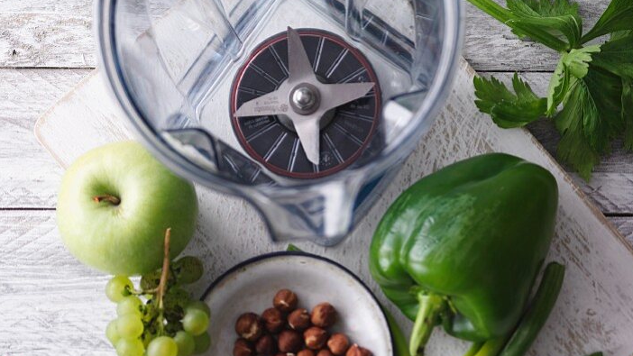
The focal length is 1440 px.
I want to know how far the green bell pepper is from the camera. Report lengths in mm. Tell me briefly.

The green bell pepper sits 706 millimetres from the camera.

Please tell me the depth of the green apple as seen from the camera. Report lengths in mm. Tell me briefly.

From the lens, the green apple is about 719 millimetres away.

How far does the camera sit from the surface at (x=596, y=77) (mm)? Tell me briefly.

Measured from the camera, the surface at (x=596, y=77) is 756 millimetres away.

